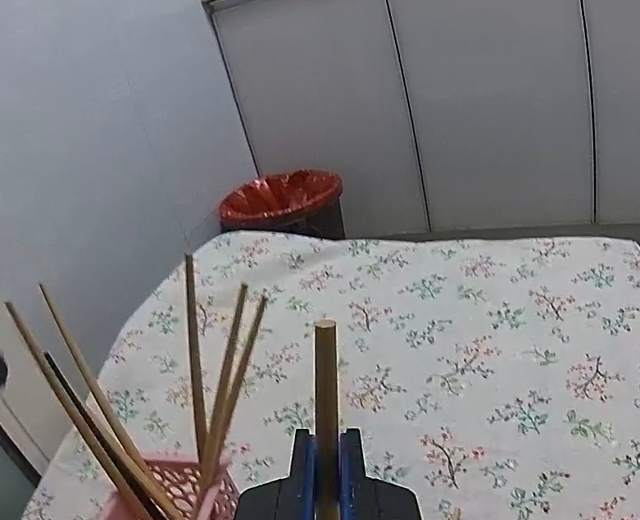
I need to know: is pixel [130, 275] nearer the camera than pixel [369, 35] is? Reply YES or NO.
=> YES
how far between pixel [181, 182] and pixel [123, 157]
Reply in plain English.
=> Straight line: 166 mm.
How much farther away does pixel [498, 271] sit than pixel [637, 393]? Reply in plain English.
=> It's 201 mm farther away.
Please compute the straight-line distance between pixel [518, 158] and pixel [369, 35]. Reply in plain English.
=> 415 mm or so.
What's the range from the camera to pixel [123, 157]? Reply in plain English.
=> That's 798 mm.
how far away is pixel [518, 158] from the camera in this shot
Reply in plain English.
=> Its depth is about 1040 mm.
